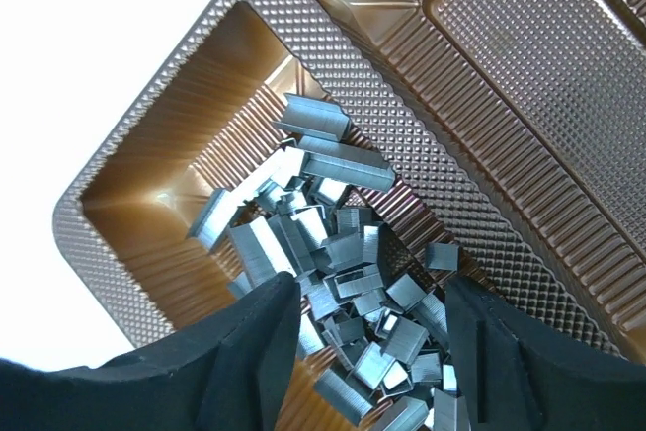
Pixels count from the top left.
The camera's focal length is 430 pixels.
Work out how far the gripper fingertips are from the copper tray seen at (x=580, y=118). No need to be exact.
9 cm
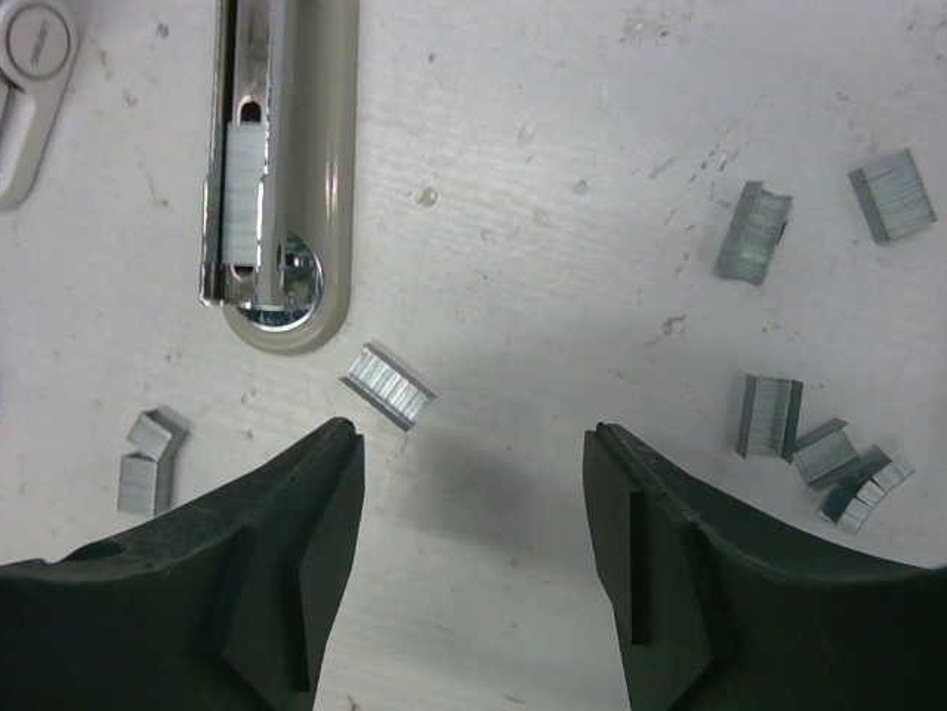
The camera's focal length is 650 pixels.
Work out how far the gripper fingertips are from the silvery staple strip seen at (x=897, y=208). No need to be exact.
12 cm
